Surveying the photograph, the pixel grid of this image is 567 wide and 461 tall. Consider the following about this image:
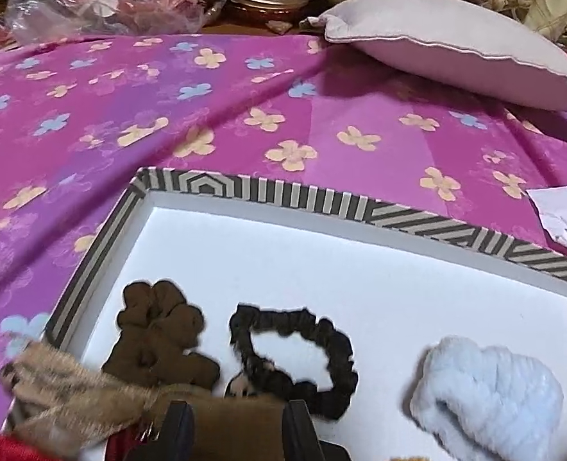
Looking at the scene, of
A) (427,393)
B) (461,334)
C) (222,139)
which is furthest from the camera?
(222,139)

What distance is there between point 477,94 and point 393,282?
0.378m

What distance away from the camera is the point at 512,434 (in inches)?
5.41

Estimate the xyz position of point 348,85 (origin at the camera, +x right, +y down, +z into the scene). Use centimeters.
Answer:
(7.6, -16.8, 43.0)

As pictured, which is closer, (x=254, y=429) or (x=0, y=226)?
(x=254, y=429)

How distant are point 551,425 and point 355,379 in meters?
0.105

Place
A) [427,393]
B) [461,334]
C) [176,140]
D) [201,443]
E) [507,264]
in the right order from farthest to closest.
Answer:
[176,140] → [507,264] → [461,334] → [427,393] → [201,443]

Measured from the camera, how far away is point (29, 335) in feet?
0.629

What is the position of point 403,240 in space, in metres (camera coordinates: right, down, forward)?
(0.078, 0.004, 0.248)

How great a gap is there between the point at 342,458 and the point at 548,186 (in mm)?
393

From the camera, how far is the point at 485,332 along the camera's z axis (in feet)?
0.712

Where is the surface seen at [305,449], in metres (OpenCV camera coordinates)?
(0.006, 0.053, 0.086)

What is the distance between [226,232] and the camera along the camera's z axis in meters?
0.253

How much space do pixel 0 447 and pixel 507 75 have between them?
527 mm

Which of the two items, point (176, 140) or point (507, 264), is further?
point (176, 140)

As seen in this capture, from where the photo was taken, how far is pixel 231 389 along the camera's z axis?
0.169 m

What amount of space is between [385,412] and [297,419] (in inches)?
3.91

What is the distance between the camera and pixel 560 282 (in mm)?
237

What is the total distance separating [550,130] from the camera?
43.8 centimetres

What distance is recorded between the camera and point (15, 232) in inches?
8.80

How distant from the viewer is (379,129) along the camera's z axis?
0.368 metres

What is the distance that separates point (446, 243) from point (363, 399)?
0.383 feet

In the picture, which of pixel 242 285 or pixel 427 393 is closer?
pixel 427 393
